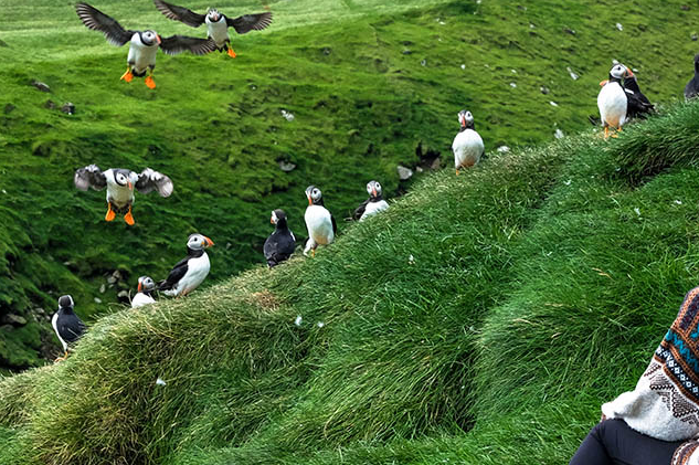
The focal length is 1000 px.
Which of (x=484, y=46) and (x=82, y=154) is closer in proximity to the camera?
(x=82, y=154)

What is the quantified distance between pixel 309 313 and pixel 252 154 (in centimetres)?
1661

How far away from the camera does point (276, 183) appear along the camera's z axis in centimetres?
2395

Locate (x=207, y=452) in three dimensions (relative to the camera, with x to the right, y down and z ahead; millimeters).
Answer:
(-1078, 1661, 7515)

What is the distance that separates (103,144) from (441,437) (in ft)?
60.3

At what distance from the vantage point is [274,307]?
29.2 feet

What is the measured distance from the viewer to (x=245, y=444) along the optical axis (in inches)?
293

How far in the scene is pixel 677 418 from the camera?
3553 mm

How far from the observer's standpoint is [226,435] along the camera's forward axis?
7790 millimetres

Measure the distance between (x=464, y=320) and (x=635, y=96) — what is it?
4.22m

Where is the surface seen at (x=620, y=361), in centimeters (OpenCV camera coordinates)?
(154, 74, 580)

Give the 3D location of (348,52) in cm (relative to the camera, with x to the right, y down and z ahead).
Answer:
(-4, -571, 3156)

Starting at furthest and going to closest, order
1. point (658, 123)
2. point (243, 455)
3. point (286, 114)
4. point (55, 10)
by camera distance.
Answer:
point (55, 10)
point (286, 114)
point (658, 123)
point (243, 455)

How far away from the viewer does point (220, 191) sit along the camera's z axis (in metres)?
23.0

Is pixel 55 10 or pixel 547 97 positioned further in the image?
pixel 55 10

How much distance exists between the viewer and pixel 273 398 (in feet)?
25.9

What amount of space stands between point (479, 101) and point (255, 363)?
21681mm

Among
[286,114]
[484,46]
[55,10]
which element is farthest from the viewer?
[55,10]

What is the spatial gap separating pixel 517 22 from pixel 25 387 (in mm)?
27780

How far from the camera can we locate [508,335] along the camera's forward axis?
6307mm

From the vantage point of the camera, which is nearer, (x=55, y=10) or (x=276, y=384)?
(x=276, y=384)

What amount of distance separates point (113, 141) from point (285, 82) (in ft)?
22.6

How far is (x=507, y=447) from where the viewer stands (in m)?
5.14
